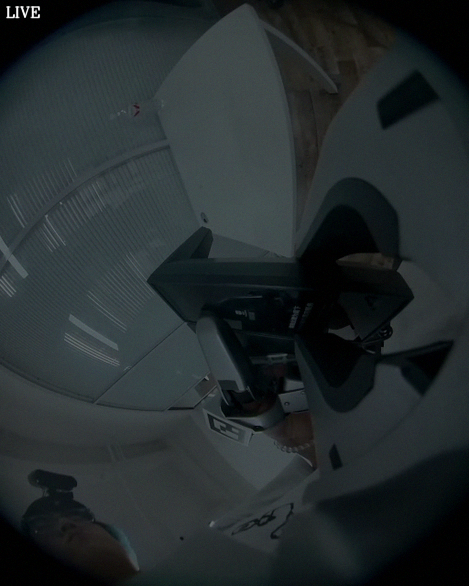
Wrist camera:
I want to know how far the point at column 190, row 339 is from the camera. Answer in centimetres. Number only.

127.3

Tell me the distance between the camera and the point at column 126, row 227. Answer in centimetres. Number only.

58.7

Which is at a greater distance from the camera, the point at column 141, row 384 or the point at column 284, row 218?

point at column 141, row 384

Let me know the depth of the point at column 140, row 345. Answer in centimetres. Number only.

93.3

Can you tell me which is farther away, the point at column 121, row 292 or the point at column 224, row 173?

point at column 121, row 292

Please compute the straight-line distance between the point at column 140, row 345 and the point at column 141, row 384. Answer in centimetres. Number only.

53.7

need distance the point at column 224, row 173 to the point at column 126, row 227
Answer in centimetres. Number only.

56.1

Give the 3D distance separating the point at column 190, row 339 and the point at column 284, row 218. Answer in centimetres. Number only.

125.5

